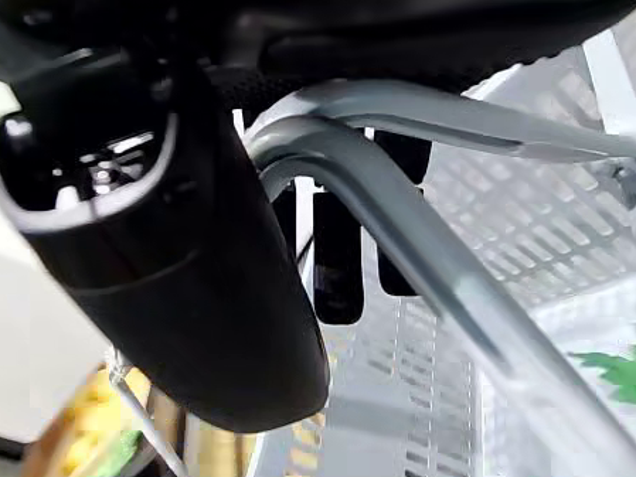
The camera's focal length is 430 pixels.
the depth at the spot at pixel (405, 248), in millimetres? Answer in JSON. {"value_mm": 83}
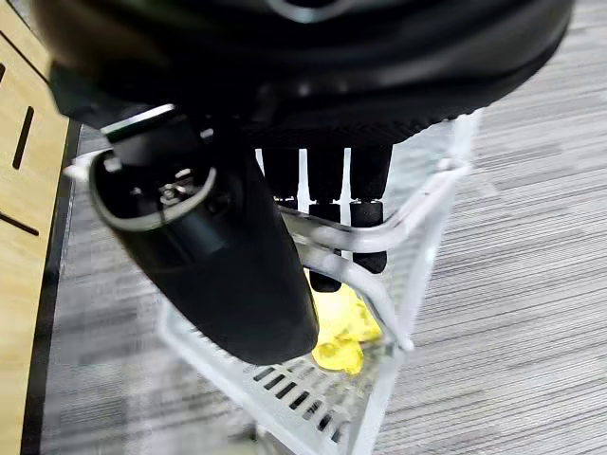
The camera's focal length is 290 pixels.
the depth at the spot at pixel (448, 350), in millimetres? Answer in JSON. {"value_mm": 566}
